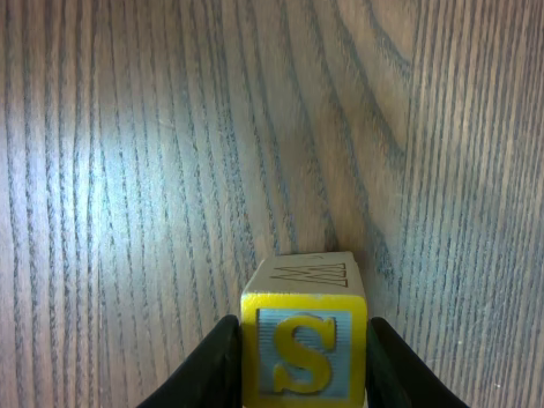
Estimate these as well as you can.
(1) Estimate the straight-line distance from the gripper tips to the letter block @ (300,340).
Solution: The letter block @ (300,340) is 1.2 cm away.
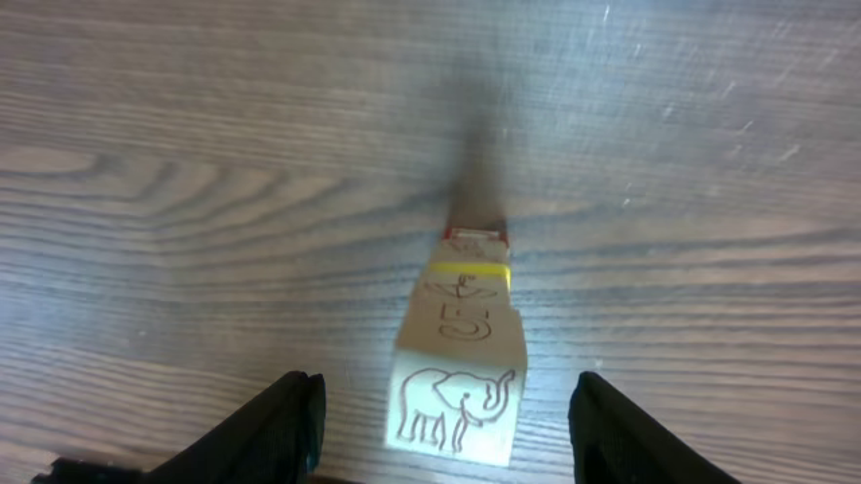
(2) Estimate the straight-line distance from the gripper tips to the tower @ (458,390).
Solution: The tower @ (458,390) is 1.0 cm away.
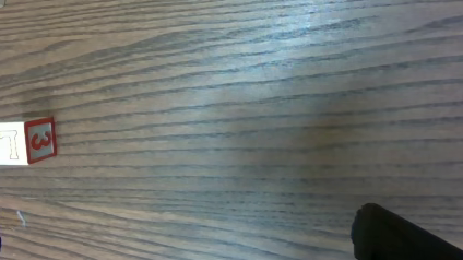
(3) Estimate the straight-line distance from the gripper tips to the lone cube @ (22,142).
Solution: The lone cube @ (22,142) is 17.7 cm away.
